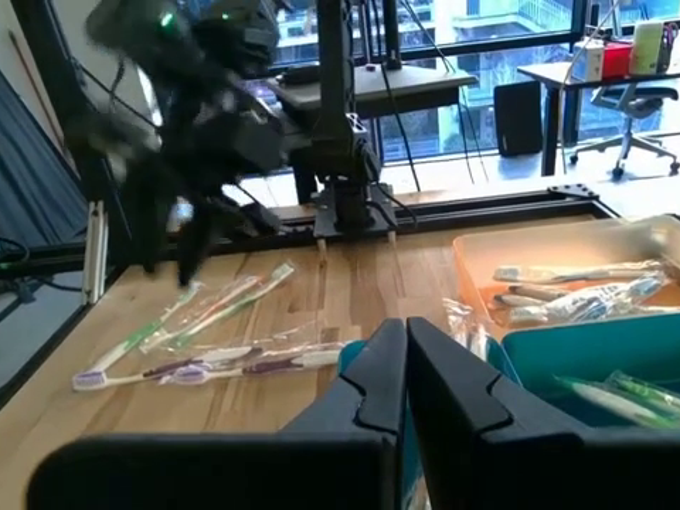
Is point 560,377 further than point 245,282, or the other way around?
point 245,282

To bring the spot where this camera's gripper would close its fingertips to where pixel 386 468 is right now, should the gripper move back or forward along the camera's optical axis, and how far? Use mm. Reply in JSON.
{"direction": "back", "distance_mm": 73}

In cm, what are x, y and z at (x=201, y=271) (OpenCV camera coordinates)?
(-20.0, 2.4, 68.1)

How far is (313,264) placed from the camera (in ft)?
2.162

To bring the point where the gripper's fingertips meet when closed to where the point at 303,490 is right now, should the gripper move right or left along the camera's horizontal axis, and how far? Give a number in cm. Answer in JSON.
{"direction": "left", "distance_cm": 2.0}

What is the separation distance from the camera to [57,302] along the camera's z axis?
2.469 meters

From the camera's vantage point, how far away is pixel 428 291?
0.554m

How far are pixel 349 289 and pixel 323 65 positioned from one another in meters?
0.298

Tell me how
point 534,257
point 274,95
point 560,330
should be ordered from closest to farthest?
point 560,330, point 534,257, point 274,95

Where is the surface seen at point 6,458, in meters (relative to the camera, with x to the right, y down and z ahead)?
(-0.288, 0.176, 0.409)

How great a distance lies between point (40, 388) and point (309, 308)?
29.2cm

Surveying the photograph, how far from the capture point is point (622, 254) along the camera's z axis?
0.524m

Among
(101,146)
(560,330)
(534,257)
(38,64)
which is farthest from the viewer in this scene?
(38,64)

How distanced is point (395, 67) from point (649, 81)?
1.396 metres

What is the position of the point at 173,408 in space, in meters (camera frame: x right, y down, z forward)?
(-0.154, 0.143, 0.434)

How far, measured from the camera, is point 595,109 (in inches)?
131.82

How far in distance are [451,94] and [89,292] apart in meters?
0.930

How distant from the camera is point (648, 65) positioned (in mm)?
1996

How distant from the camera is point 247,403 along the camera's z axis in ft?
1.403

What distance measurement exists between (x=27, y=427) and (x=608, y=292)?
0.573 meters

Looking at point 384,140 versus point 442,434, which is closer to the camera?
point 442,434

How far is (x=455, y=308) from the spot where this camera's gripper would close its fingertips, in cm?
26.4

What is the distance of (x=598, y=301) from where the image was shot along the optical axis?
43.3 centimetres

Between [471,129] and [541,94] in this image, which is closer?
[541,94]

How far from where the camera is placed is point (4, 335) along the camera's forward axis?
222.6 cm

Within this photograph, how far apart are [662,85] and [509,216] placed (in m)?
3.049

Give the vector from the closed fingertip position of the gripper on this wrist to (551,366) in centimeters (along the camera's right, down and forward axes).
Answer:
(15.6, 7.3, 25.5)
